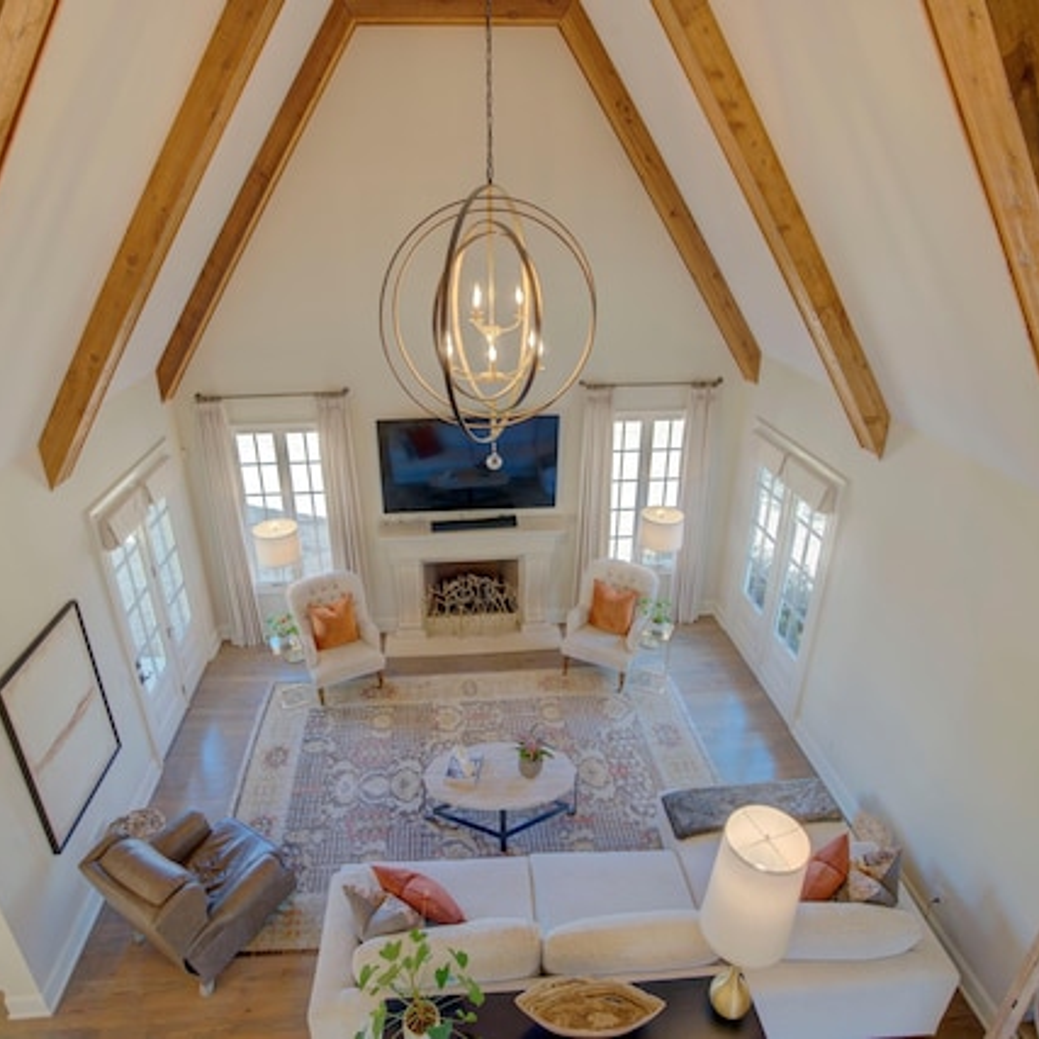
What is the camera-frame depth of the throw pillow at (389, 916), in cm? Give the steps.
Edges: (353, 920), (423, 920)
Actual span across the line of sight ≈ 33.3 cm
Apparent span = 423 - 353 = 70 px
Focal length ≈ 750 px
Distance = focal length · actual span / apparent span = 750 · 33.3 / 70 = 356.8 cm
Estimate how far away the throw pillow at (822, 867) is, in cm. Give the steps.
Edges: (840, 833), (824, 901)
Actual span across the line of sight ≈ 34.2 cm
Apparent span = √((840 - 824)² + (901 - 833)²) = 70 px
Distance = focal length · actual span / apparent span = 750 · 34.2 / 70 = 366.4 cm
